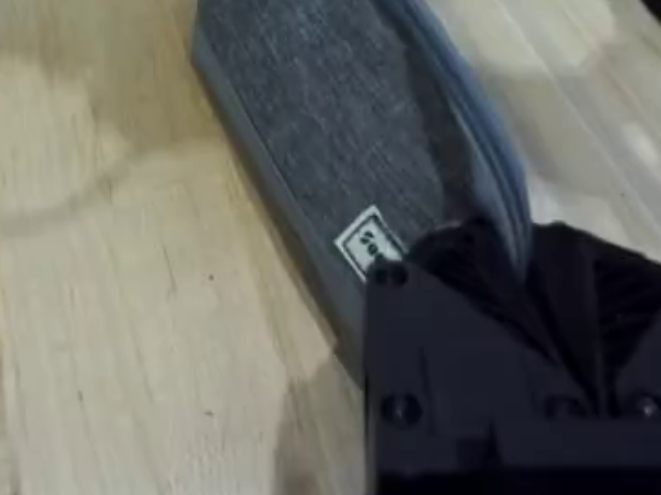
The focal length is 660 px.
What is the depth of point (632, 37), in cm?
39.9
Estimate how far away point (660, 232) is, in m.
0.31
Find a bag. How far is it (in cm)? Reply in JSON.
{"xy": [360, 117], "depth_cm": 22.3}
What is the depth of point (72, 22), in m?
0.33
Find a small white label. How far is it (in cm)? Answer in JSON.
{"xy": [367, 243], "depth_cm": 21.9}
